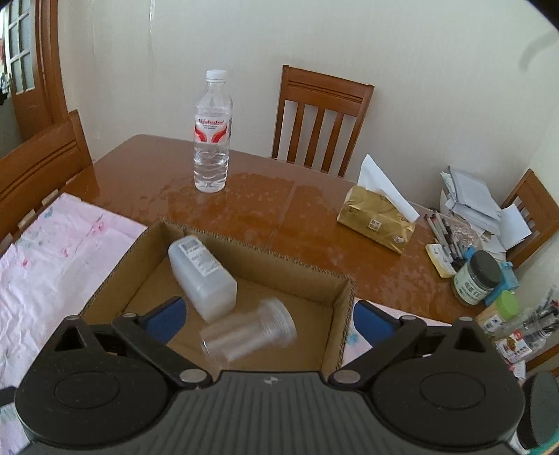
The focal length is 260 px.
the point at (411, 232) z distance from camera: 381mm
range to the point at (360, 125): 969mm
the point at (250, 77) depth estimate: 1006mm
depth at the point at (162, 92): 1138mm
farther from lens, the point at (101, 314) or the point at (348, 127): the point at (348, 127)
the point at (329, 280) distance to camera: 288mm
